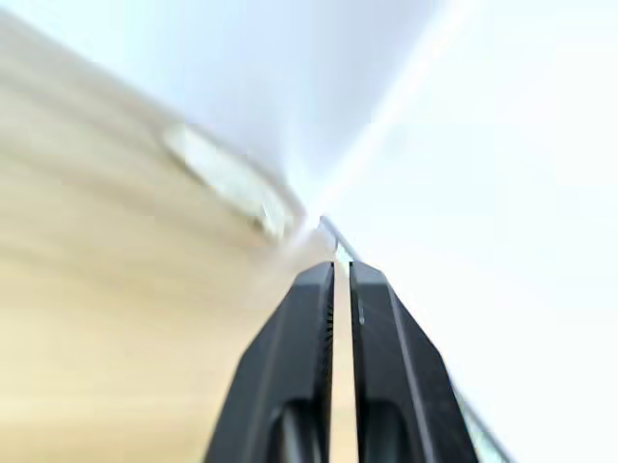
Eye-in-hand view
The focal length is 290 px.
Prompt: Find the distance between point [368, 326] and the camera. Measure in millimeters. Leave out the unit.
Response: 66

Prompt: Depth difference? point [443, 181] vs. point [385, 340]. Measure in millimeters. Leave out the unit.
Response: 605

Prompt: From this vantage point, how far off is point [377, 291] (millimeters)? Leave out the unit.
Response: 75

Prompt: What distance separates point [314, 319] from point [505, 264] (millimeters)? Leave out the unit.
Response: 609

